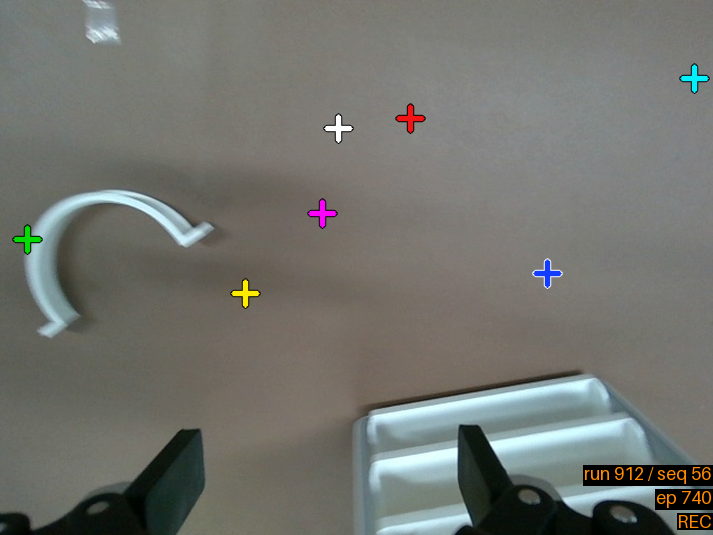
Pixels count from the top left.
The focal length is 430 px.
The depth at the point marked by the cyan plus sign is 399 mm.
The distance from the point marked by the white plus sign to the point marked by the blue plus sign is 259 mm.
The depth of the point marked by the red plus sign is 399 mm.
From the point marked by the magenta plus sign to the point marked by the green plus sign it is 289 mm.
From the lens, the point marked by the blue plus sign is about 449 mm away.
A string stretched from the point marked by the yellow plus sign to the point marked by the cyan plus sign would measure 476 mm.
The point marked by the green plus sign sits 417 mm from the camera.
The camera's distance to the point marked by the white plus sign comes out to 399 mm.
